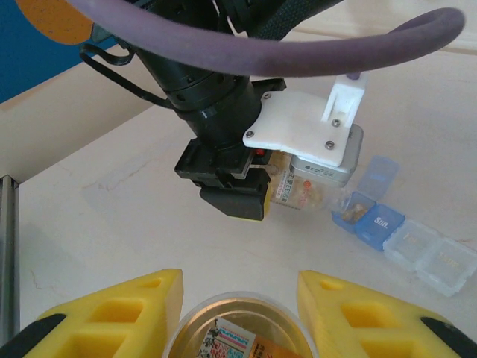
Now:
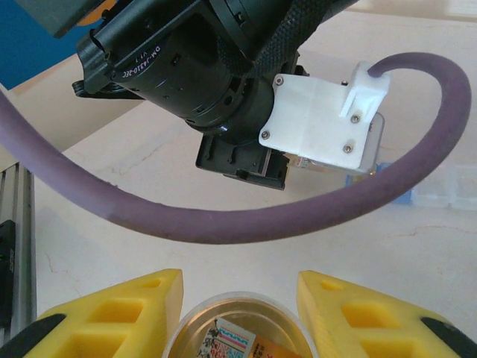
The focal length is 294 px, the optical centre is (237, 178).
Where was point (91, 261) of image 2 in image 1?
[77, 277]
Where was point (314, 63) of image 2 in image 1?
[295, 84]
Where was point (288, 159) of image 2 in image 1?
[269, 178]
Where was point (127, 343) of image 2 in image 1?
on the gripper
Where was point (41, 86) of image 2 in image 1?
[28, 103]
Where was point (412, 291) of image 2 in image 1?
hidden
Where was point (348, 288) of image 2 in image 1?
on the gripper
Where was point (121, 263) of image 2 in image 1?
[107, 278]
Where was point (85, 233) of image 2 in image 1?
[71, 248]
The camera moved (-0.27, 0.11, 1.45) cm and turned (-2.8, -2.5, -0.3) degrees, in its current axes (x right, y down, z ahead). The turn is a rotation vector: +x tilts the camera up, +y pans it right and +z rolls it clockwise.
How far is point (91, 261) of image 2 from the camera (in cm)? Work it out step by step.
Match in image 1: (77, 277)
Lens distortion: small
With the camera's turn undone = (77, 277) rotated by (2.8, 2.5, 0.3) degrees = (95, 258)
Shift in x = 95 − 91 = 4 px, too small to triangulate
Estimated depth ≈ 35.5 cm
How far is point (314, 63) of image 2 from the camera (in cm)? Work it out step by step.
Match in image 1: (295, 84)
Lens distortion: small
With the camera's turn undone = (295, 84) rotated by (2.8, 2.5, 0.3) degrees = (310, 67)
Shift in x = 310 − 314 = -4 px, too small to triangulate
Estimated depth ≈ 49.9 cm
